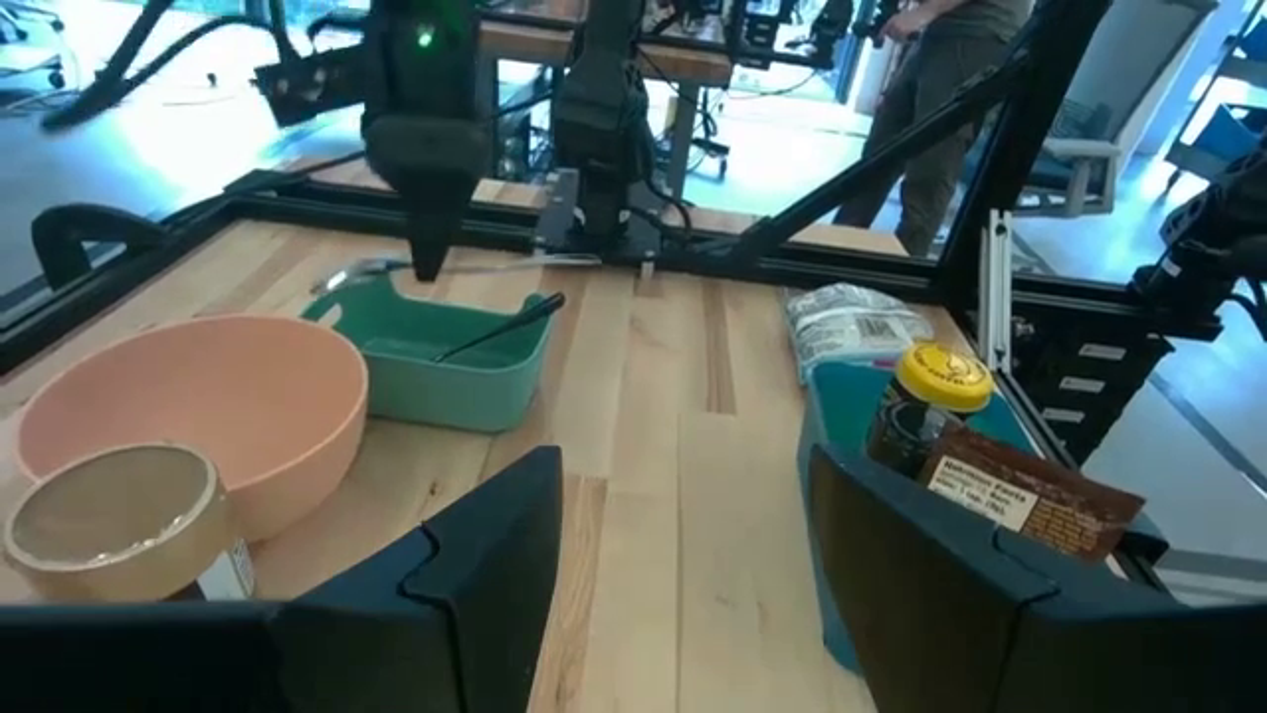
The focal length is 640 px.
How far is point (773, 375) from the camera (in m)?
0.519
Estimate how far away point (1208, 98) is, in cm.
339.1
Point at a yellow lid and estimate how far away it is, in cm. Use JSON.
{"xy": [947, 379], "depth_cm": 33.5}
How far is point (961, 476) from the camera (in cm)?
28.6
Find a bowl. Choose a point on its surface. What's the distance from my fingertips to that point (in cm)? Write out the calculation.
Where the fingertips would meet: at (697, 475), depth ≈ 11.0 cm
Bowl: at (240, 387), depth ≈ 37.9 cm
Ahead = object depth − fingertip depth = 37.9 − 11.0 = 26.9 cm
Right of the fingertips ≈ -24.6 cm
Down from the fingertips ≈ -0.5 cm
Total distance = √(ahead² + right² + down²) = √(26.9² + (-24.6)² + (-0.5)²) = 36.5 cm
